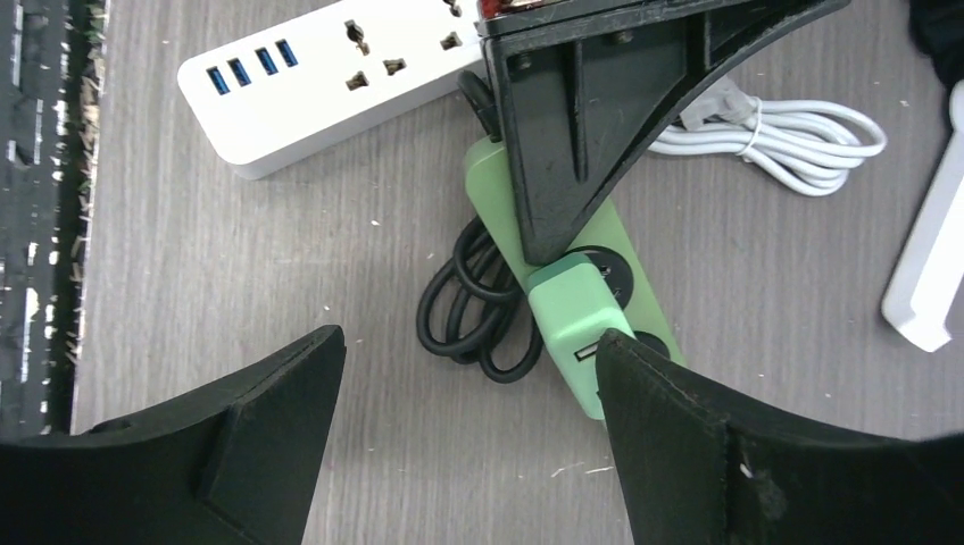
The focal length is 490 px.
Which way is the plug at (576,311) from the fingertips, left or right, and how far?

34 millimeters to the right

How far ahead of the fingertips, along the gripper's axis, is the white power strip at (313,80)?

124 millimeters

gripper axis vs the green socket strip at (487,161): inside 50 millimeters?

yes

Do we move right or left to line up with the white power strip at (313,80)?

left

